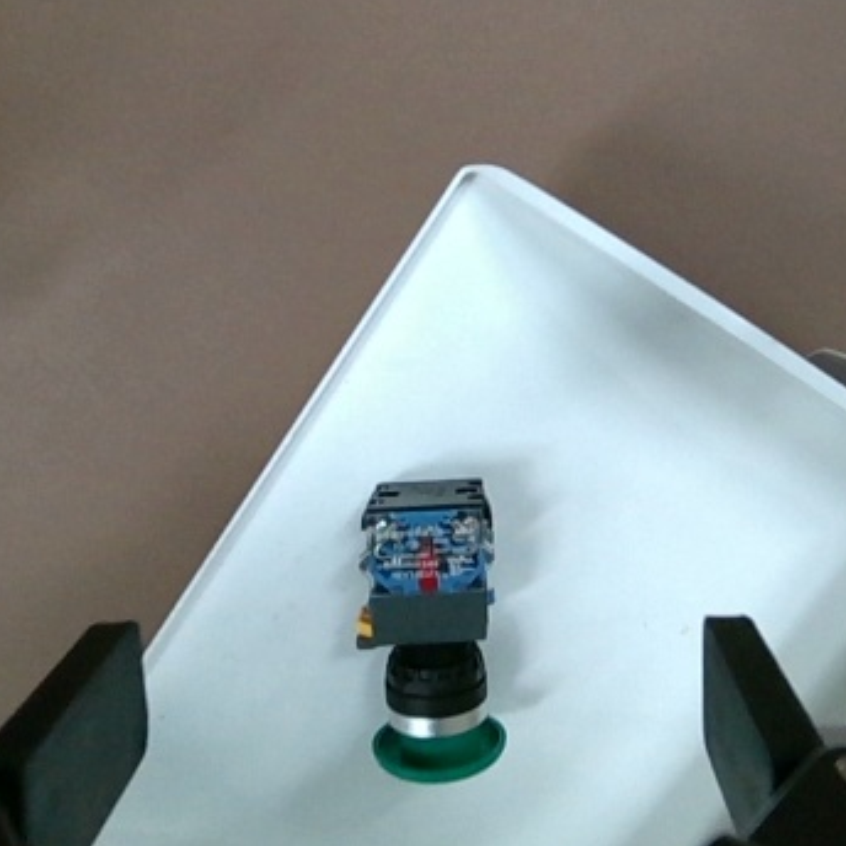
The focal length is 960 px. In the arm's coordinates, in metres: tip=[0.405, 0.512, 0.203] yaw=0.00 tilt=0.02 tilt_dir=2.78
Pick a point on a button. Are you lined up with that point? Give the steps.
Button: pixel (434, 625)
Going straight down, the gripper lands at: (454, 444)
Error right in the image ≈ -0.005 m
Error up in the image ≈ -0.044 m
Image right, in the arm's axes = (cos(yaw), sin(yaw)) = (cos(0.00), sin(0.00)) = (1.000, 0.000)
Image up, in the arm's axes = (-sin(yaw), cos(yaw)) = (0.000, 1.000)
Move = error right * image right + error up * image up = -0.005 * (1.000, 0.000) + (-0.044) * (0.000, 1.000) = (-0.005, -0.044) m
New position = tip + move = (0.405, 0.512) + (-0.005, -0.044) = (0.400, 0.468) m
Distance to move = sqrt((-0.005)^2 + (-0.044)^2) = 0.044 m
Lined up (within 0.02 m)? 0.044 >= 0.02, so no
